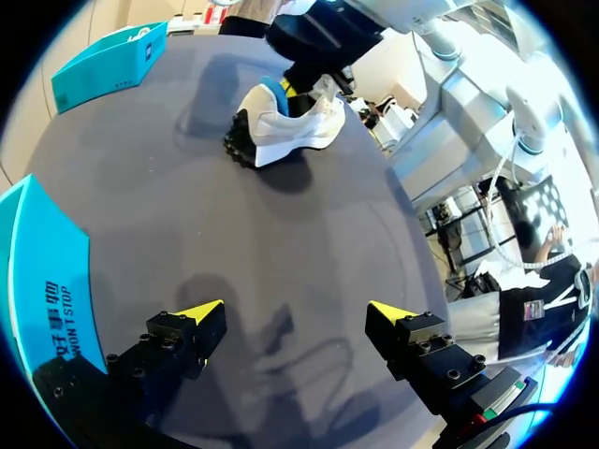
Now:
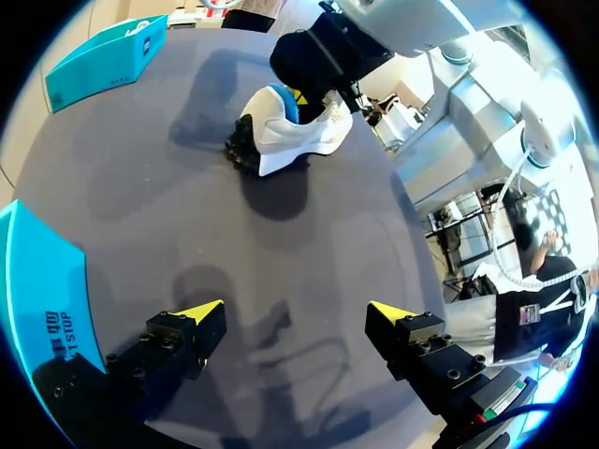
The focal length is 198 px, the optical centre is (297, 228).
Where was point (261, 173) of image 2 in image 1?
[257, 164]
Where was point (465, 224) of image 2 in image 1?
[465, 222]
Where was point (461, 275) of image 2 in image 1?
[464, 274]
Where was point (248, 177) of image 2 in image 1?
[246, 170]
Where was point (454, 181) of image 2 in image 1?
[450, 175]
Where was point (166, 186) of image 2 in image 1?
[169, 179]
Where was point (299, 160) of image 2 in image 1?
[294, 153]
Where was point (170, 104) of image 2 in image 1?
[172, 106]
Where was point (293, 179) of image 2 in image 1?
[289, 172]
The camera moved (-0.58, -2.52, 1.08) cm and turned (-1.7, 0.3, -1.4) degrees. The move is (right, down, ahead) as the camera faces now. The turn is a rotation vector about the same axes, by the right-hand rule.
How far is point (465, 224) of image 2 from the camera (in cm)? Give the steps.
In image 1: (465, 222)
Lens distortion: too large to triangulate
Depth: about 187.4 cm
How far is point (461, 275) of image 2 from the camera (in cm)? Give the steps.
In image 1: (464, 274)
Lens distortion: too large to triangulate
Depth: about 182.3 cm
